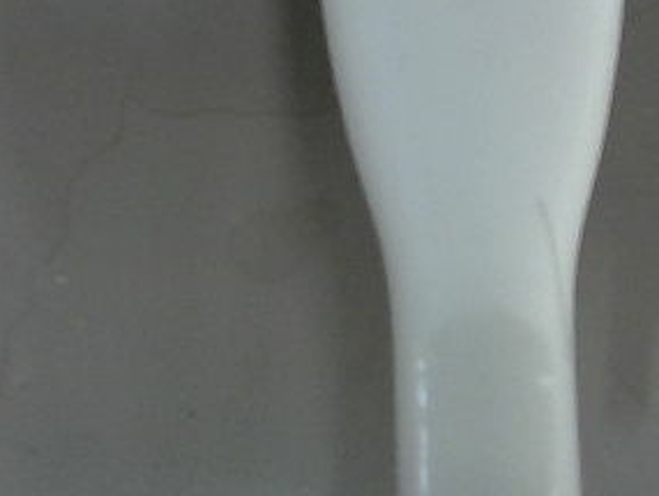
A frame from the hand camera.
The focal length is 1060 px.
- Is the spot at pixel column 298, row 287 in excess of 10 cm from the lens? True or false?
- True.
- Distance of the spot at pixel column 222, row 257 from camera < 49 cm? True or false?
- True.
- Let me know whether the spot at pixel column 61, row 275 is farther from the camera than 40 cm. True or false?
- False.
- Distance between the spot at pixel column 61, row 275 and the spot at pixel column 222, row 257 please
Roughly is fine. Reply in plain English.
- About 3 cm.
